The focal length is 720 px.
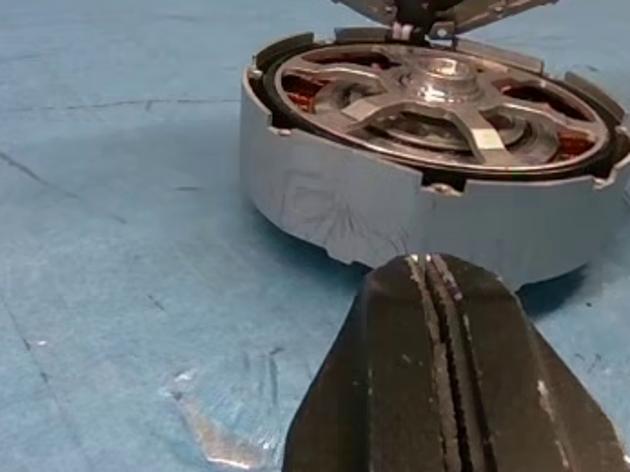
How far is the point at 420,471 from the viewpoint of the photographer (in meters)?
0.061

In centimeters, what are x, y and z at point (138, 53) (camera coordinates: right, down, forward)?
(-6.5, -6.7, 26.5)

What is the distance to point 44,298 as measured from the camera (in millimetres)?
144

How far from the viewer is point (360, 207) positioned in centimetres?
14.6

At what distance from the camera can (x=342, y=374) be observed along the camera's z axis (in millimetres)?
75

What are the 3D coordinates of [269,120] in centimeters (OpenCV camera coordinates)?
(-1.0, -2.5, 15.5)

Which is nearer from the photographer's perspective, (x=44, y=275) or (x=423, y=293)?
(x=423, y=293)

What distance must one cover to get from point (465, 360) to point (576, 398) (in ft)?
0.038

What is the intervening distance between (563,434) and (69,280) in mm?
113

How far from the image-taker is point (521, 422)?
0.065 m

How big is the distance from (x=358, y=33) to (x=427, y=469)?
0.504ft

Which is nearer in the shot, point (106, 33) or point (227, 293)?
point (227, 293)

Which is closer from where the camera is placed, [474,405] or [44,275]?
[474,405]

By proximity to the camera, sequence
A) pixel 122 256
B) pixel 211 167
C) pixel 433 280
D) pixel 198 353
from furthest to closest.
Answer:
pixel 211 167
pixel 122 256
pixel 198 353
pixel 433 280

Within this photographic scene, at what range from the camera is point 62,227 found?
0.166 metres

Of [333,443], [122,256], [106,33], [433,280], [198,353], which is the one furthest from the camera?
[106,33]

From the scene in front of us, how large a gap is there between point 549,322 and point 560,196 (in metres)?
0.033

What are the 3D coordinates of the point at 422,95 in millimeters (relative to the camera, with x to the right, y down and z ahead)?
(25, -32, 162)

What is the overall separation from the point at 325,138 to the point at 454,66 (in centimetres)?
4.6

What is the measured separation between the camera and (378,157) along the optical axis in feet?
0.463

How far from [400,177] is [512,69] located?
6.4cm

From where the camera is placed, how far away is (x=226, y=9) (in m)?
0.329

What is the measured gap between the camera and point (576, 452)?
0.206ft
